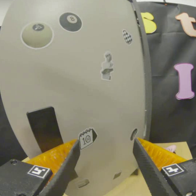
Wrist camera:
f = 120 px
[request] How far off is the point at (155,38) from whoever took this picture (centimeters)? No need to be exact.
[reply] 77
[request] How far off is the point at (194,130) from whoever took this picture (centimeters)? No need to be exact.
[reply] 75
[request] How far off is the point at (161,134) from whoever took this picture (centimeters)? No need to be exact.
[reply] 91
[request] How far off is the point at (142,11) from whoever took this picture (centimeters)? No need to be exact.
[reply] 74
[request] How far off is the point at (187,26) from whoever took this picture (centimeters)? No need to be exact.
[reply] 60
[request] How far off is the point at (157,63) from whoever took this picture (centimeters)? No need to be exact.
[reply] 81
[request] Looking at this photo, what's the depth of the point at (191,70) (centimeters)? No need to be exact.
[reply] 69
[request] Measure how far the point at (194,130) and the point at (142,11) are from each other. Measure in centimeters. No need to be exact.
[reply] 130
